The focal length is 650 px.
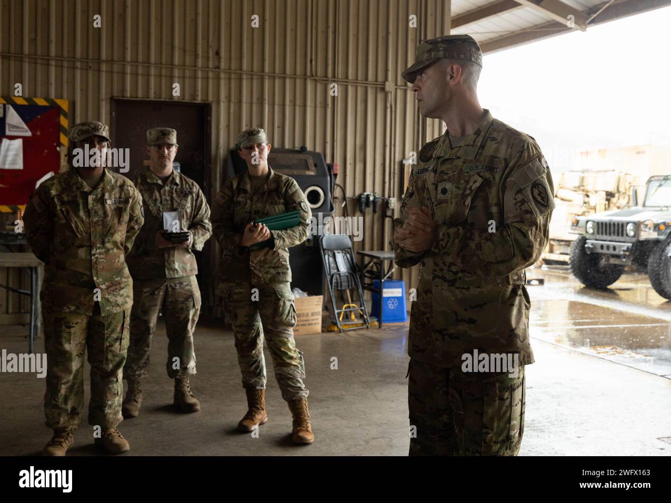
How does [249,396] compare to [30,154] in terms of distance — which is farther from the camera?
[30,154]

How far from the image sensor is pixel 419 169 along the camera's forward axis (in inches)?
94.0

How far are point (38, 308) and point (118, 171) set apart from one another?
1614mm

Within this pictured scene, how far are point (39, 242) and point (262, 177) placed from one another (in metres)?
1.30

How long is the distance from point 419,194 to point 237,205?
1816mm

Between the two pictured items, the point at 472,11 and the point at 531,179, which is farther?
the point at 472,11

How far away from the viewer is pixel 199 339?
21.7ft

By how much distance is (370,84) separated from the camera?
8.12 m

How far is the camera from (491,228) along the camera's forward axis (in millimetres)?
2163

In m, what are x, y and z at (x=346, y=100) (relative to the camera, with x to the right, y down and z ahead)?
(0.14, -1.87, 8.03)

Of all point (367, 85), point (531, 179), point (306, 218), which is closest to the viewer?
point (531, 179)

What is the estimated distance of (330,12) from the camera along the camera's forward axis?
25.9 ft

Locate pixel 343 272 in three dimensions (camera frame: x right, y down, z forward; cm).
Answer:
(9, 24, 734)

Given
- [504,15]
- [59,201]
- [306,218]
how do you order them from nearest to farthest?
[59,201], [306,218], [504,15]

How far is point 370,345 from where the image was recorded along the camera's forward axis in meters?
6.52

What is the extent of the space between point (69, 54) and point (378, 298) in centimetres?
434

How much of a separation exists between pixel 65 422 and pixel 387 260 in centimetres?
526

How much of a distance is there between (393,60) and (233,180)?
15.8 ft

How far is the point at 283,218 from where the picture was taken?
381 cm

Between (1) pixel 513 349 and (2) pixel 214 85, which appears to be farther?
(2) pixel 214 85

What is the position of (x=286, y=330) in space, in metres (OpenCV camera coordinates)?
(-0.29, 0.46, 3.82)

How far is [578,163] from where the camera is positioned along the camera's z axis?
55.4 feet
